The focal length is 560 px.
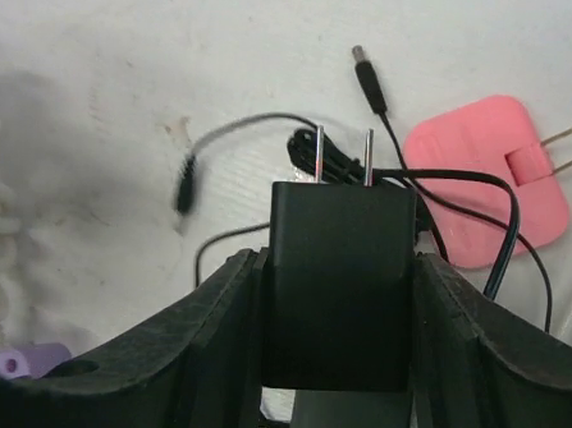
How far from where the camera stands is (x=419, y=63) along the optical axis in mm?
246

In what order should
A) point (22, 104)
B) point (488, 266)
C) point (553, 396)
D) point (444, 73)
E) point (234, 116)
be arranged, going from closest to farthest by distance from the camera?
1. point (553, 396)
2. point (488, 266)
3. point (444, 73)
4. point (234, 116)
5. point (22, 104)

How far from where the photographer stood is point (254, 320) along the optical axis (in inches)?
5.22

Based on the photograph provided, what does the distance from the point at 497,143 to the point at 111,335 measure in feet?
0.64

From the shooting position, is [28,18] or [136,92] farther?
[28,18]

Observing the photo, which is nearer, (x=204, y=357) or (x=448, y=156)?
(x=204, y=357)

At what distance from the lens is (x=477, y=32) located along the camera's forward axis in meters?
0.24

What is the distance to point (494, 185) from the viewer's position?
215 millimetres

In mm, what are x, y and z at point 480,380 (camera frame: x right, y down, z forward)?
(27, 23, 74)

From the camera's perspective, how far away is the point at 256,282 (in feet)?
0.44

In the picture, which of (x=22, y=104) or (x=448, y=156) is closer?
(x=448, y=156)

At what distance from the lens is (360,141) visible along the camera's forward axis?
0.25m

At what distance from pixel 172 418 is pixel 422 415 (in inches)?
2.84

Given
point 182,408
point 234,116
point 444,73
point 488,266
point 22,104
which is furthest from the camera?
point 22,104

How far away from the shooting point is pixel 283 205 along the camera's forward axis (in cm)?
13.7

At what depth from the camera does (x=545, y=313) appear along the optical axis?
0.727ft

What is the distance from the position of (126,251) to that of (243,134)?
78mm

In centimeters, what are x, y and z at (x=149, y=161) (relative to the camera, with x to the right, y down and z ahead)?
(-6.5, -2.6, 27.5)

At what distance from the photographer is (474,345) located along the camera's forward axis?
0.08 meters

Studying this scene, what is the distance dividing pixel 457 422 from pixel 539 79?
189 millimetres

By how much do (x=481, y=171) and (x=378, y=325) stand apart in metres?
0.11

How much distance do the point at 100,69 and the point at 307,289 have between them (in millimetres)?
204

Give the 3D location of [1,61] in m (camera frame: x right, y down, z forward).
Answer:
(-0.147, -0.080, 0.304)
